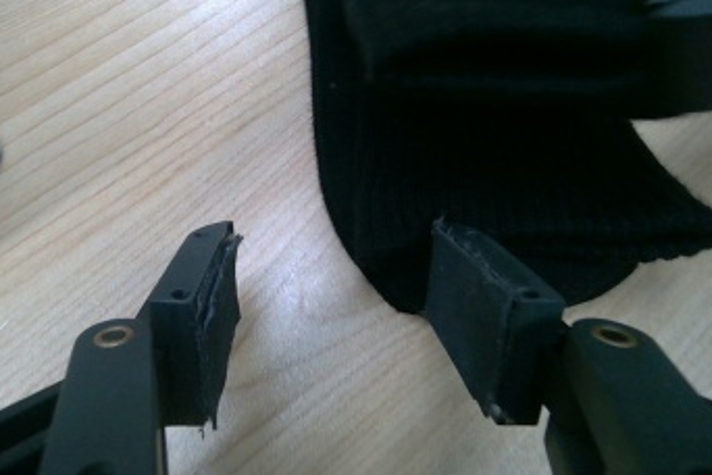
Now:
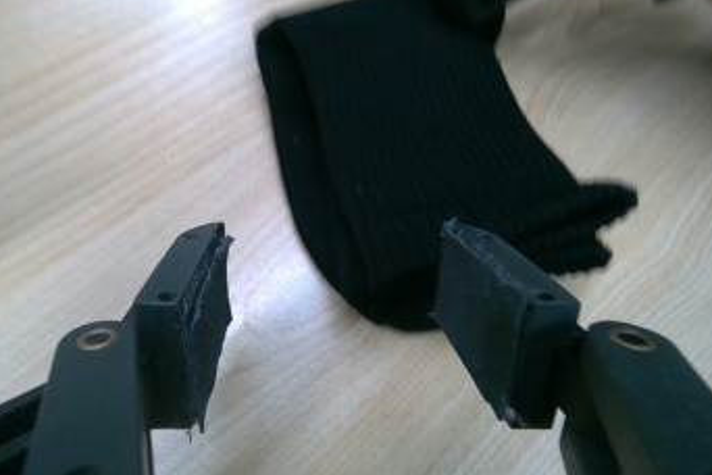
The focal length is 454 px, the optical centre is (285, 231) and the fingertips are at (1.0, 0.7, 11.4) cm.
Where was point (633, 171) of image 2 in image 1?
out of view
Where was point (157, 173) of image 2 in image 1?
[194, 138]
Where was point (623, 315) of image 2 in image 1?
out of view
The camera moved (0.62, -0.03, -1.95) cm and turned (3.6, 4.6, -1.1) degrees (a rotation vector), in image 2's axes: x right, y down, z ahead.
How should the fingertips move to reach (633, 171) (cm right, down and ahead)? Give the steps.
Same point in image 1: out of view, so can't triangulate
Depth by eye: about 17.0 cm
Right of the camera: about 13.2 cm
Down from the camera: about -2.3 cm
Offset = (right, down, depth) - fingertips = (13.2, -2.3, 17.0) - (1.0, 0.7, 11.4) = (12.2, -3.0, 5.6) cm
Would closing now pinch that exact spot? no
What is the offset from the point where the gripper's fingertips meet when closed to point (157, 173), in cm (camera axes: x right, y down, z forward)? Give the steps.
Same point in image 1: (194, 138)
Lens distortion: small
Without the rotation = (194, 138) rotated by (-3.6, -4.6, 1.1) degrees = (158, 164)
Disparity in y = 164 - 173 = -9 px, too small to triangulate
Depth by eye: about 15.9 cm
Right of the camera = (x - centre x) * depth / focal length = (157 - 285) * 15.9 / 454 = -4.5 cm
Down from the camera = (y - centre y) * depth / focal length = (173 - 231) * 15.9 / 454 = -2.0 cm
Offset = (right, down, depth) - fingertips = (-4.5, -2.0, 15.9) - (1.0, 0.7, 11.4) = (-5.5, -2.7, 4.5) cm
Would closing now pinch that exact spot? no
